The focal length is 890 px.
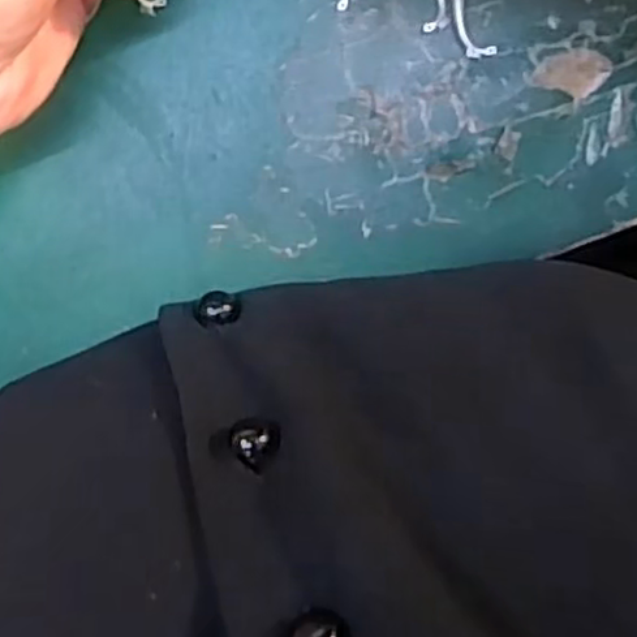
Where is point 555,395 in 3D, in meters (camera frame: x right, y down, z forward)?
(0.052, 0.017, 0.204)

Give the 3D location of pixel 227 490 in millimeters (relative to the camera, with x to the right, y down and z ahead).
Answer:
(-20, 37, 192)

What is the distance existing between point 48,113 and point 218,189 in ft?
0.180

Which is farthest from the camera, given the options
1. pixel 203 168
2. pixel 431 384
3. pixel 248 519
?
pixel 203 168

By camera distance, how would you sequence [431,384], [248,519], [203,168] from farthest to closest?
[203,168] → [431,384] → [248,519]

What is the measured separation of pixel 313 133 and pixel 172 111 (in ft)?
0.138

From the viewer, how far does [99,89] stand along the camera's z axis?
0.833ft

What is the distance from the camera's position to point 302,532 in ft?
0.600

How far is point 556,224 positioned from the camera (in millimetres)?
270

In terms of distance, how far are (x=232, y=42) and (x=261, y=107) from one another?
21 millimetres

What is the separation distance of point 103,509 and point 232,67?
134mm

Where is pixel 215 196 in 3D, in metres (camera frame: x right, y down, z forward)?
(-0.031, -0.036, 0.260)

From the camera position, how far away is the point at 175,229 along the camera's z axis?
0.855ft

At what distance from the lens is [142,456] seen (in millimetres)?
202

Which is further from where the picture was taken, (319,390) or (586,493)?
(319,390)

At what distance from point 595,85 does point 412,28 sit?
5.7 centimetres

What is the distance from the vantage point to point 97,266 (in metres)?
0.260

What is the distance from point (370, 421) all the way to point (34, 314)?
4.55 inches

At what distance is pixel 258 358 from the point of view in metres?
0.216

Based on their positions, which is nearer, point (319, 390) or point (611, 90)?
point (319, 390)

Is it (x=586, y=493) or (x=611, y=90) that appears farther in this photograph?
(x=611, y=90)

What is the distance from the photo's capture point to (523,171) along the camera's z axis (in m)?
0.267

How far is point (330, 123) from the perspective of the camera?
260 mm
